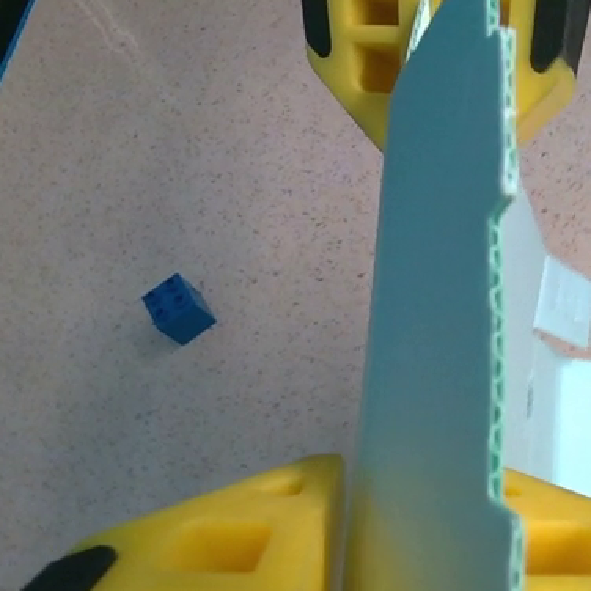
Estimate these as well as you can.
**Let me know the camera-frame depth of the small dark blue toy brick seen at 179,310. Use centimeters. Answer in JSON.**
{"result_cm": 43.3}

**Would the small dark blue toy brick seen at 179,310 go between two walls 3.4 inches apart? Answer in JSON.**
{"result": true}

